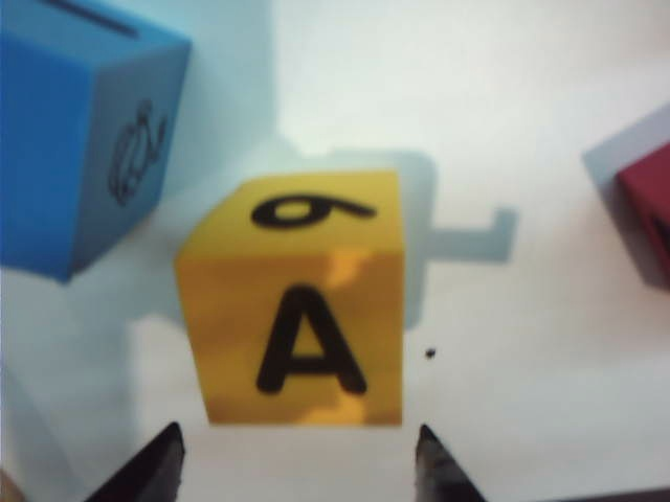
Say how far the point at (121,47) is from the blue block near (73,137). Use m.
Somewhere around 0.025 m.
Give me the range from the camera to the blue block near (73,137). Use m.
About 0.089 m from the camera.
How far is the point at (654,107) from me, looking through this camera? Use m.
0.128 m, roughly.
